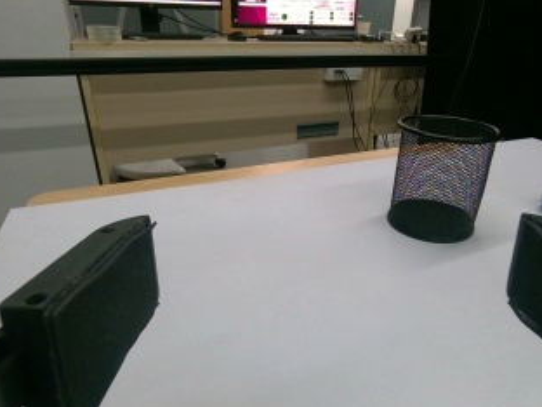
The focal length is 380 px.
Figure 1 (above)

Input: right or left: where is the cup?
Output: Right.
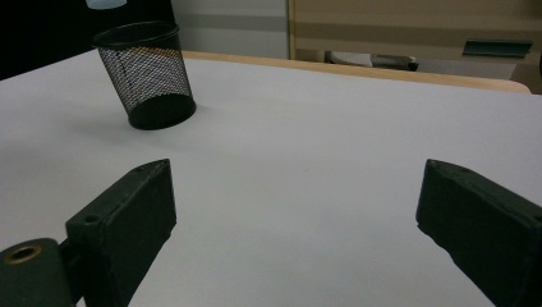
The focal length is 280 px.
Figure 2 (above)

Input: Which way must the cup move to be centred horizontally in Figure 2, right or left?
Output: Right.
